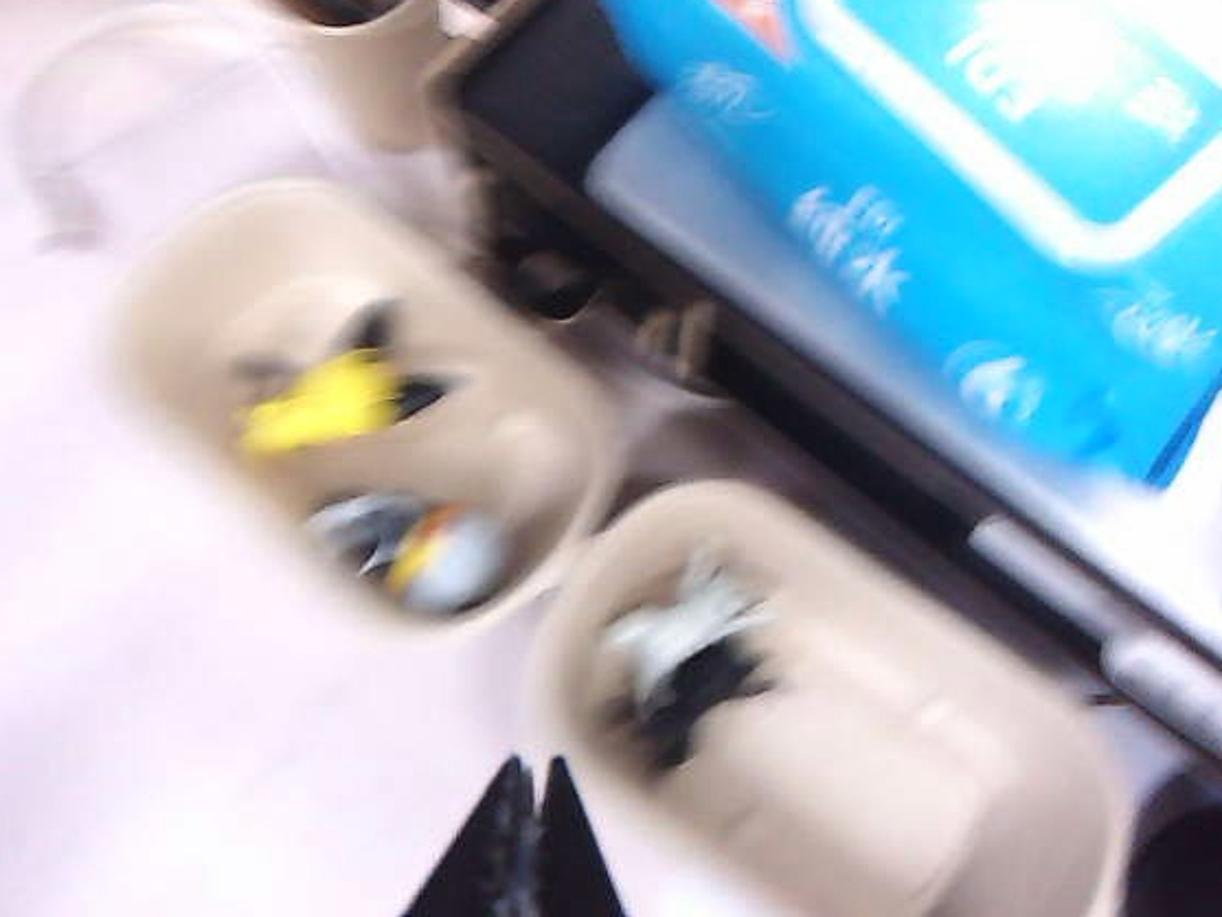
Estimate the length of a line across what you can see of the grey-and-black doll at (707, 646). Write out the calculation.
Real size ≈ 6.5 cm
Edges: (617, 715), (762, 605)
Size in pixels = √((762 − 617)² + (715 − 605)²) = 182 px
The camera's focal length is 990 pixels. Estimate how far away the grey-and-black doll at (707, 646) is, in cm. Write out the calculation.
Distance from the camera = focal length × real size ÷ size in pixels = 990 × 6.5 ÷ 182 = 35.4 cm
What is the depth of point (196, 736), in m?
0.358
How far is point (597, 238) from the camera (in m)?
0.312
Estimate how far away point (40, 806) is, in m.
0.350
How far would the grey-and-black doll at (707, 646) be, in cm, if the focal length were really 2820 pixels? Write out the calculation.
Distance from the camera = focal length × real size ÷ size in pixels = 2820 × 6.5 ÷ 182 = 100.7 cm
